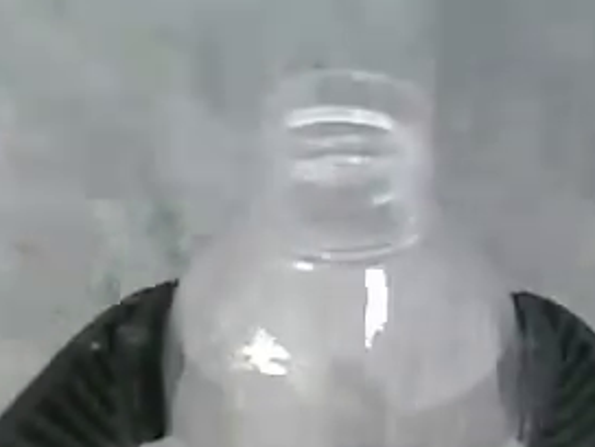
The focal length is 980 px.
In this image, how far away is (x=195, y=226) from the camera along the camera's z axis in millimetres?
205

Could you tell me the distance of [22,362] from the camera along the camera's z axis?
21.0 cm

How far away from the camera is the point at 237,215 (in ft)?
0.671

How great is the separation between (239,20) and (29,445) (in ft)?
0.358

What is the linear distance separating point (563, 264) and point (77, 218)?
0.337ft

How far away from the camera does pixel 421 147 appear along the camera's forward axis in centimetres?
20.3

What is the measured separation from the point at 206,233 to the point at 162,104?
2.8 cm

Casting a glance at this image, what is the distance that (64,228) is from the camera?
20.3cm

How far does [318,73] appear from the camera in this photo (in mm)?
197

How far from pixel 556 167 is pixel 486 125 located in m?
0.018

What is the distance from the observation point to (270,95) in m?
0.198

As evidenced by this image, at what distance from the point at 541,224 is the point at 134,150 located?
0.087 meters

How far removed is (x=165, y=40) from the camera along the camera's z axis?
0.194 meters

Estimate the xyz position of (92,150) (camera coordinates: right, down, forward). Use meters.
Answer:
(-0.040, -0.015, 0.199)

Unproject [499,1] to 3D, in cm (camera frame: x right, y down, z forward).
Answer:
(4.1, -4.5, 19.5)

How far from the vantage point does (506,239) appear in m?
0.210

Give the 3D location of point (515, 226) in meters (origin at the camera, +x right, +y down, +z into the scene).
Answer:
(0.047, 0.001, 0.209)
